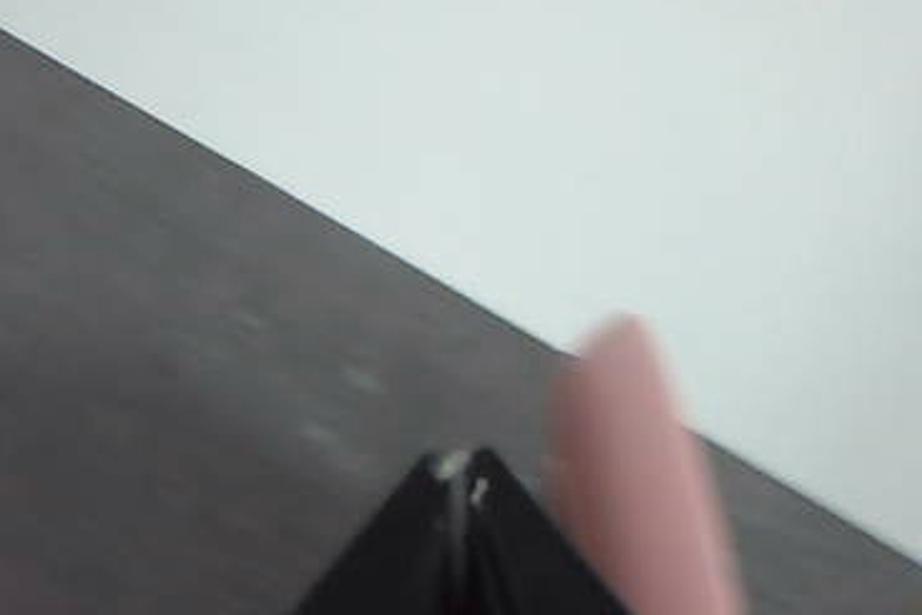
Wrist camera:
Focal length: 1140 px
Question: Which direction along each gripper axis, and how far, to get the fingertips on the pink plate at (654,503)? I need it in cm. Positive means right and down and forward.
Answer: (+4.2, +7.8, +11.0)

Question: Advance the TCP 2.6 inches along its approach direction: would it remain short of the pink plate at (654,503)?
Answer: yep

